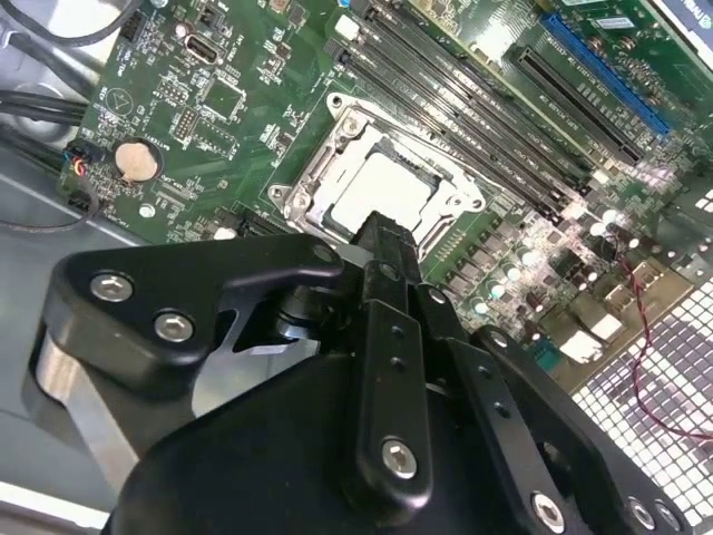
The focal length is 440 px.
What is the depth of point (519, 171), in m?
0.238
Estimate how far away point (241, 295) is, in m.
0.093
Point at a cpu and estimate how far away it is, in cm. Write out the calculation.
Pixel: (379, 192)
Edges: (352, 181), (414, 226)
Size in pixels = √((414 - 352)² + (226 - 181)²) = 77 px
Real size ≈ 4.3 cm
Depth = focal length × real size / size in pixels = 440 × 4.3 / 77 = 24.6 cm
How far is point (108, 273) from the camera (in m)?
0.076
